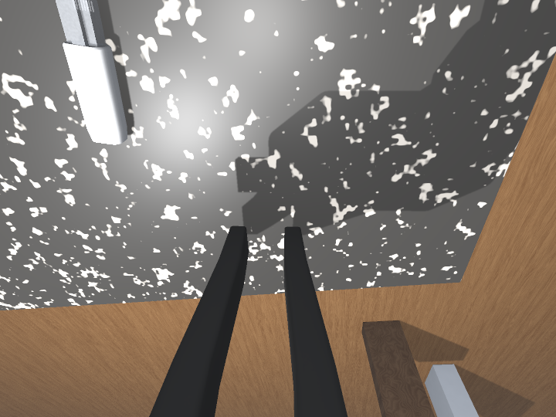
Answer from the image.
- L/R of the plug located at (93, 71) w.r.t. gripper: Left
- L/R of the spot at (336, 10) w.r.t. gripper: Right
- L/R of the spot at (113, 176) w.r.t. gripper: Left
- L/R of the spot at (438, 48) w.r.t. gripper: Right
